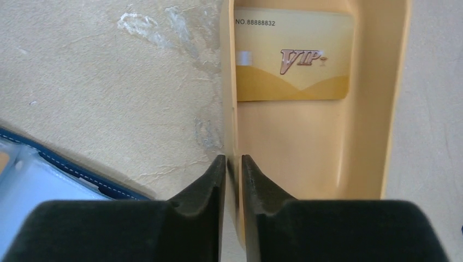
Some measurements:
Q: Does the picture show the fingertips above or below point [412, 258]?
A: In the picture, the fingertips are above point [412, 258].
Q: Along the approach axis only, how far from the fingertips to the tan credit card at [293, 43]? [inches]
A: Projected onto the approach axis, the distance from the fingertips to the tan credit card at [293, 43] comes to 2 in.
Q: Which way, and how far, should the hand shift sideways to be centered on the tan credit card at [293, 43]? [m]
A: Laterally, the tan credit card at [293, 43] lies away from the gripper tips by 0.04 m right.
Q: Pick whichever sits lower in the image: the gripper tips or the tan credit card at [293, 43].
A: The gripper tips are lower in the image.
